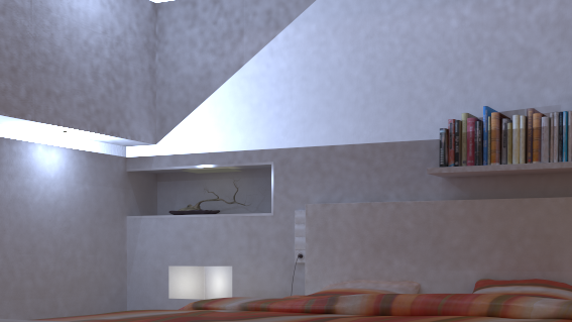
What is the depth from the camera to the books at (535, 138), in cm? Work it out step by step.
Edges: (532, 108), (532, 163)
Physical size parallel to the image plane ≈ 25.8 cm
Size in pixels = 163 − 108 = 55 px
Focal length ≈ 890 px
Depth = focal length × physical size ÷ size in pixels = 890 × 25.8 ÷ 55 = 417.5 cm
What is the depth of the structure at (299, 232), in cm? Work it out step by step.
Edges: (300, 209), (300, 260)
Physical size parallel to the image plane ≈ 28.0 cm
Size in pixels = 260 − 209 = 51 px
Depth = focal length × physical size ÷ size in pixels = 890 × 28.0 ÷ 51 = 488.6 cm
